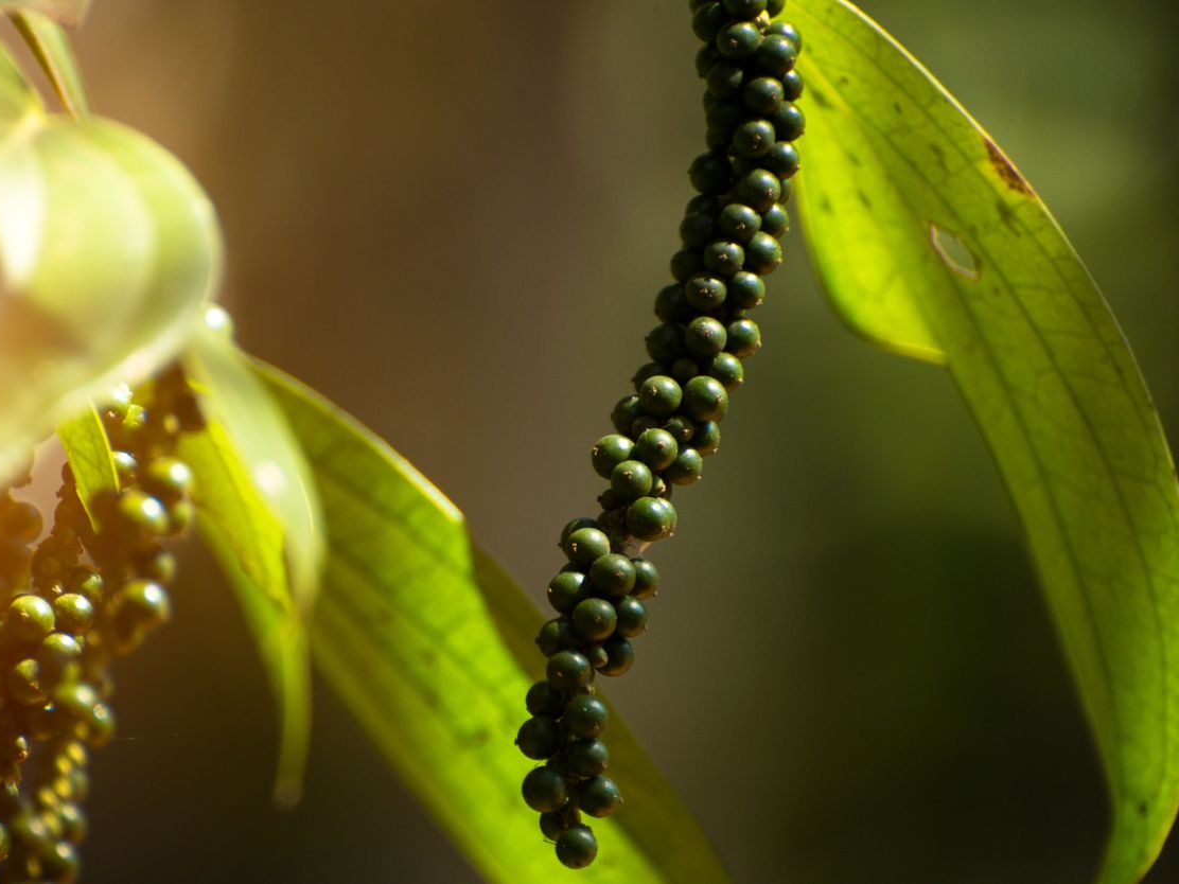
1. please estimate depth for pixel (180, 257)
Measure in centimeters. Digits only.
16.6
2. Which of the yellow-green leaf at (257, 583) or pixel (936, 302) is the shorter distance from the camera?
yellow-green leaf at (257, 583)
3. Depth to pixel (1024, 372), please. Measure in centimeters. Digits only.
26.4
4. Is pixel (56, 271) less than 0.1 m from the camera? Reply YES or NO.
NO.
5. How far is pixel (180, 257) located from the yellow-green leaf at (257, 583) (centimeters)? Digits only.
6.8
